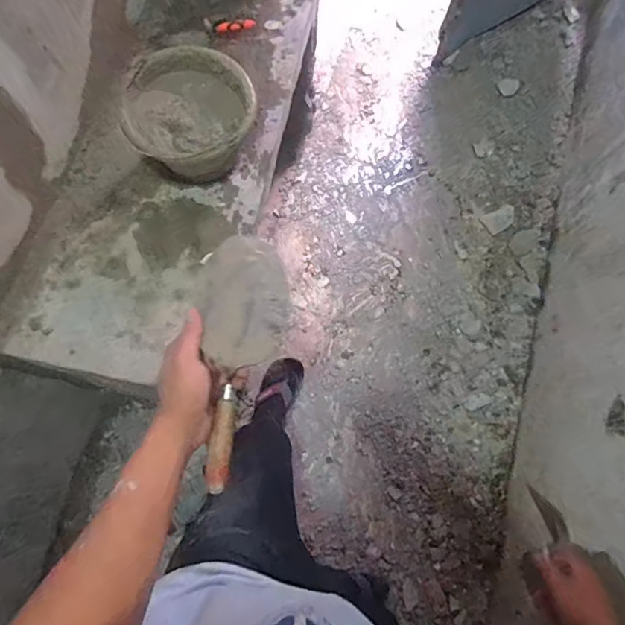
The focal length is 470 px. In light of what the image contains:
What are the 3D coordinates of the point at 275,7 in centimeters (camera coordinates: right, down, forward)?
(-9.0, -75.1, 109.0)

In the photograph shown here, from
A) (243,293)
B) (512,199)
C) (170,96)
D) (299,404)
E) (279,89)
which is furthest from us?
(512,199)

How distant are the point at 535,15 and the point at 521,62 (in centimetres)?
27.1

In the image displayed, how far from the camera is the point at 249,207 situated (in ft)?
3.175

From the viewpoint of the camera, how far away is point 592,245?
1.263 m

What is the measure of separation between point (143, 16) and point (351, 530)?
142.2 cm

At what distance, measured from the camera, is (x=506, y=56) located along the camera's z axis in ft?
5.781

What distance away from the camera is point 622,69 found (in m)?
1.358

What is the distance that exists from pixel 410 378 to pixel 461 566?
503 millimetres

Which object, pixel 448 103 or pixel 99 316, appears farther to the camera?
pixel 448 103

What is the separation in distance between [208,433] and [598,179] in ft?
4.315

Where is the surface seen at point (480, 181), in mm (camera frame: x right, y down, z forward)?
(592, -469, 1632)

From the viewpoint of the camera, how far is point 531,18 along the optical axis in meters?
1.819

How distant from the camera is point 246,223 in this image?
0.962 metres

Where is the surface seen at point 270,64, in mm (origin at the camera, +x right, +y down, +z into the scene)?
(-98, -583, 1052)

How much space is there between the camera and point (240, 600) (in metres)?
0.454

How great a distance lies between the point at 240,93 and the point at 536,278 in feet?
3.667

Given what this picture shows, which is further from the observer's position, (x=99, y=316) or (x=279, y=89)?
(x=279, y=89)

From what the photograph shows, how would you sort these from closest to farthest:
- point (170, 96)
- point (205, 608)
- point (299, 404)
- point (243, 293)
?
point (205, 608)
point (243, 293)
point (170, 96)
point (299, 404)

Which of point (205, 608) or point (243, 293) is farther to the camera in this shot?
point (243, 293)

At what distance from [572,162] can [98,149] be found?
1424mm

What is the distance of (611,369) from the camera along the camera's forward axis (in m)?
0.995

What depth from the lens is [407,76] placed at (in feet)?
5.766
